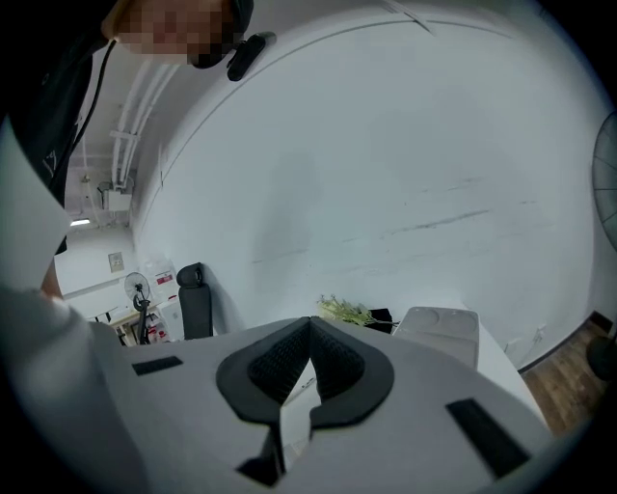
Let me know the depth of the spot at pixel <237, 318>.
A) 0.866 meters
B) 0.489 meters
A
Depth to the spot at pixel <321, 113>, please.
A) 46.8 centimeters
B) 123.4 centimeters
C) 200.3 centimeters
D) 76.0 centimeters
A
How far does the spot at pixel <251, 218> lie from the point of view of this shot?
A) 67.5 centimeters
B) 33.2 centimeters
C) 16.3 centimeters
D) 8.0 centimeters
A
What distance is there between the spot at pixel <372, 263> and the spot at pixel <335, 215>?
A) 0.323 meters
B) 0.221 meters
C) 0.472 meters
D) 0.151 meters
B
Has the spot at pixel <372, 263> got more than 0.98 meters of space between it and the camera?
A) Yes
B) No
B
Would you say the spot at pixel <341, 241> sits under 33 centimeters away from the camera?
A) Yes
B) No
B
